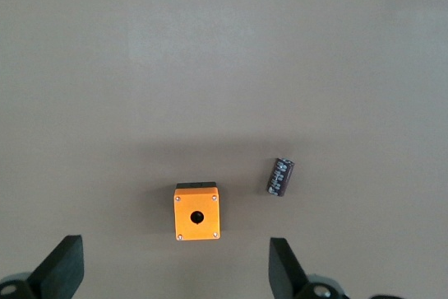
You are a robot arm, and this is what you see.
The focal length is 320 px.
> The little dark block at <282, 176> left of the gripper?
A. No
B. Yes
A
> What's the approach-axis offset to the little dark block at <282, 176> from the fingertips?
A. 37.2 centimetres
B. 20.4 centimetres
A
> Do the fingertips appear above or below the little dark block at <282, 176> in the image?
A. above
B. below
B
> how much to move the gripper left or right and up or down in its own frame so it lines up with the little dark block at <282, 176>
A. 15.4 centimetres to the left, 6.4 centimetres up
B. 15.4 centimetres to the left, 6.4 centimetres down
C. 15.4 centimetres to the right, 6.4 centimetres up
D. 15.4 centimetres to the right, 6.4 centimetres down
D
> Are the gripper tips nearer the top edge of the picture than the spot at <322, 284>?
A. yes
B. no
A
